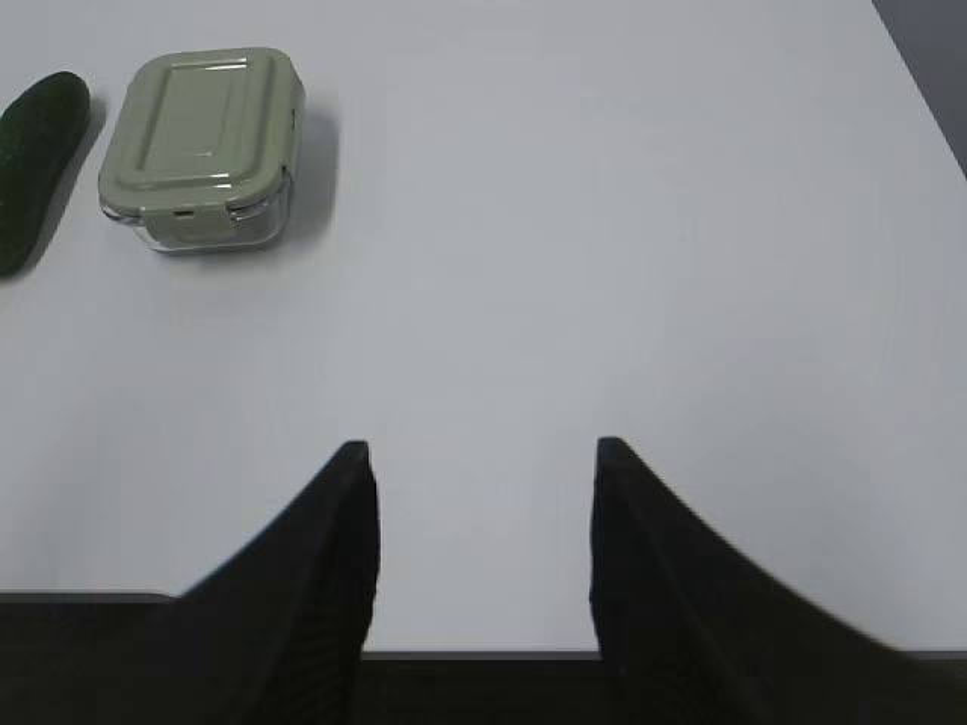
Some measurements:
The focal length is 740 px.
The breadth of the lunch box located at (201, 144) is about 10.3 cm.
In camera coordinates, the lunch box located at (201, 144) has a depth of 41.7 cm.
